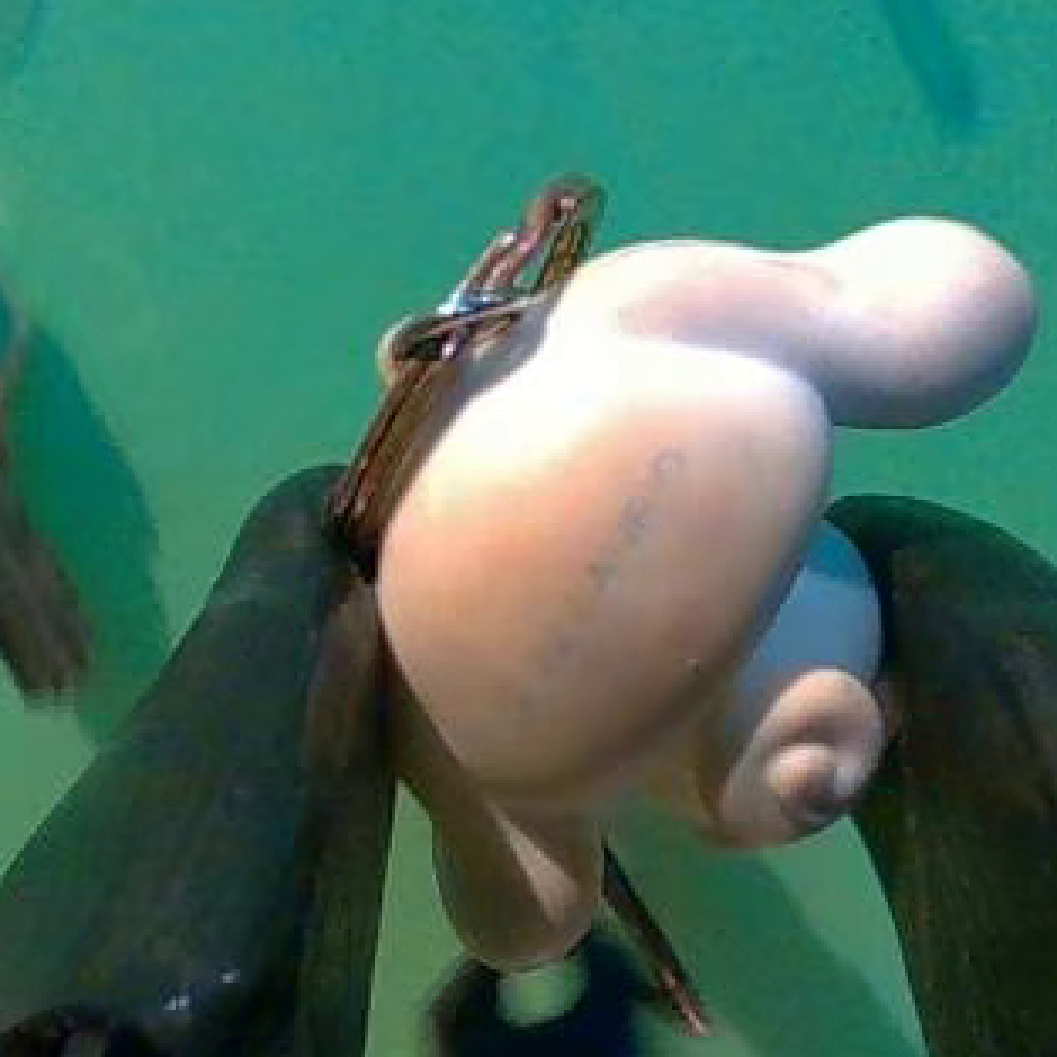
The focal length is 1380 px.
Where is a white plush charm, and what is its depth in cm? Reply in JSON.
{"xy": [626, 609], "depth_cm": 7.5}
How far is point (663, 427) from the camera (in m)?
0.07
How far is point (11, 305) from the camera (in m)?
0.15
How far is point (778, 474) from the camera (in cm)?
7.6
